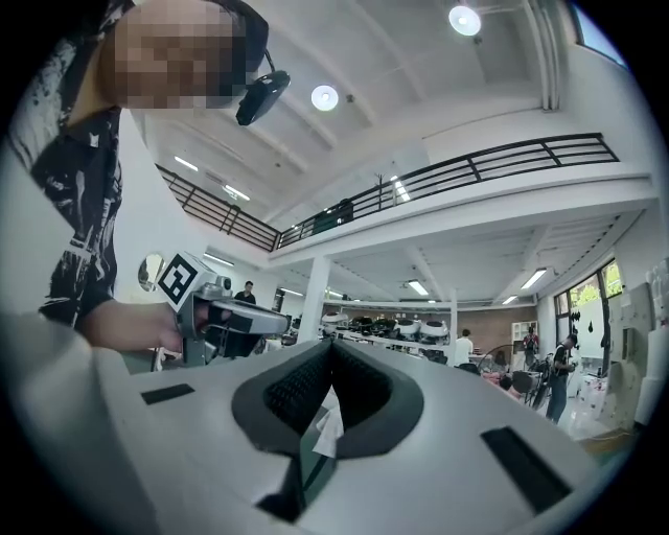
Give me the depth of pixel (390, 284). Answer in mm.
Approximately 4812 mm.
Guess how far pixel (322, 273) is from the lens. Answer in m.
2.858 m or so.
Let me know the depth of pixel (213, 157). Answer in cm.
It's about 470.2 cm away.
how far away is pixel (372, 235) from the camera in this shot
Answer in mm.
Maybe 2255 mm.
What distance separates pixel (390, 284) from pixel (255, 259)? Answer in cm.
approx 419.7 cm
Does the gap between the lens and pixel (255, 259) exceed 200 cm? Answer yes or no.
yes
